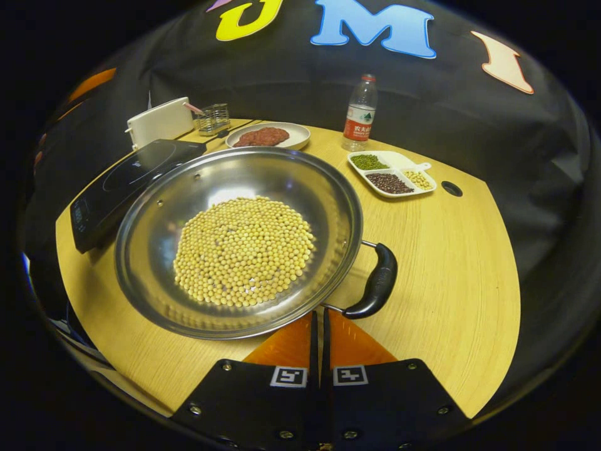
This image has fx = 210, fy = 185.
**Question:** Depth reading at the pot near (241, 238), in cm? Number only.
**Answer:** 22.6

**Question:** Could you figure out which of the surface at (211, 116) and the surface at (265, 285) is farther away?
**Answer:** surface at (211, 116)

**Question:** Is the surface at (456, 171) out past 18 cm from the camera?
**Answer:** yes

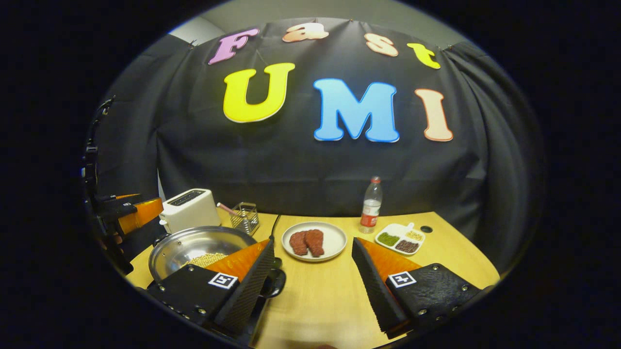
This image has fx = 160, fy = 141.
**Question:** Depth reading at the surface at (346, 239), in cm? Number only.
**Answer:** 43.9

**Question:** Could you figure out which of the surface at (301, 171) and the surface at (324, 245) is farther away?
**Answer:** surface at (301, 171)

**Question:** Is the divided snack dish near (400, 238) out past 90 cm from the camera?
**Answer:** no

